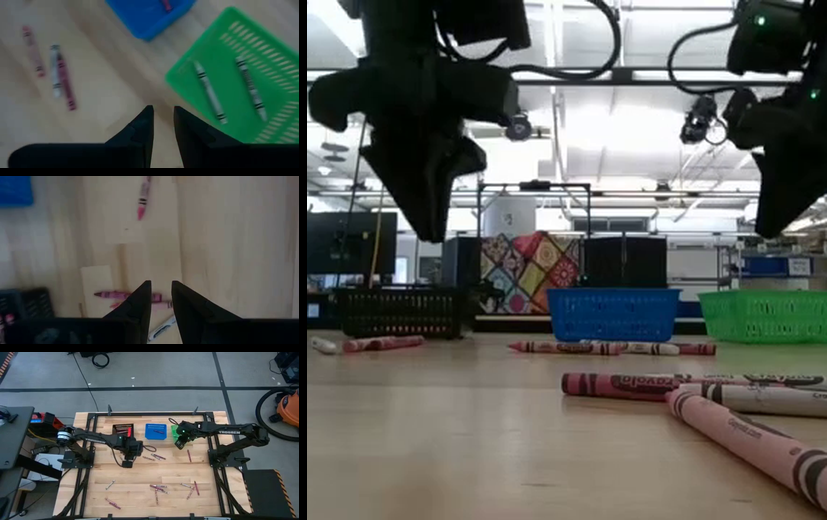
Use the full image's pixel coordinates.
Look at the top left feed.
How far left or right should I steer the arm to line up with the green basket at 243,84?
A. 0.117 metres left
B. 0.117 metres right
B
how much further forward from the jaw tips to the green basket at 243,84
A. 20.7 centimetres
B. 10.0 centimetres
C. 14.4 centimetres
B
